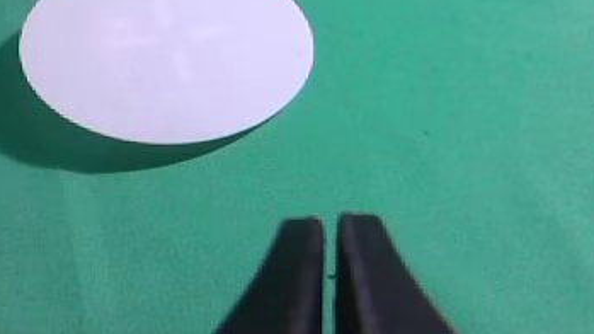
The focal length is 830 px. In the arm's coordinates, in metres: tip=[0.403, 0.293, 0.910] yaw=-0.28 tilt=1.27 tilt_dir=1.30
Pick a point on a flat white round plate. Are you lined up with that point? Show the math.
Flat white round plate: at (169, 48)
Where the gripper would land if it went straight down: below the picture
Offset right in the picture ≈ -0.069 m
Offset up in the picture ≈ 0.202 m
Picture right, in the arm's axes = (cos(yaw), sin(yaw)) = (cos(-0.28), sin(-0.28)) = (0.961, -0.276)
Picture up, in the arm's axes = (-sin(yaw), cos(yaw)) = (0.276, 0.961)
Move = offset right × picture right + offset up × picture up = -0.069 × (0.961, -0.276) + 0.202 × (0.276, 0.961) = (-0.011, 0.213) m
Target = tip + move = (0.403, 0.293) + (-0.011, 0.213) = (0.392, 0.506) m
Length of the move = √((-0.011)² + 0.213²) = 0.213 m
Lined up (within 0.02 m)? 0.213 ≥ 0.02, so no
